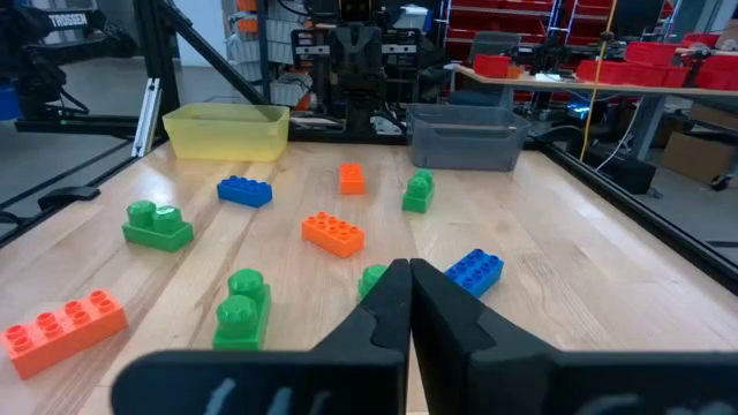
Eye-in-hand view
Query: Estimate the green block @ x=157, y=229's real width, not how big it looks in the image. (Unit: millimeters)
Result: 41 mm.
Query: How far does the orange block @ x=65, y=330 lie from the point of view of this shot in millimeters?
Result: 251 mm.
Query: distance from camera to the blue block @ x=475, y=272 in millimeters?
Result: 330 mm.
Query: Depth estimate for the green block @ x=157, y=229, please. (Unit: millimeters)
Result: 364 mm.
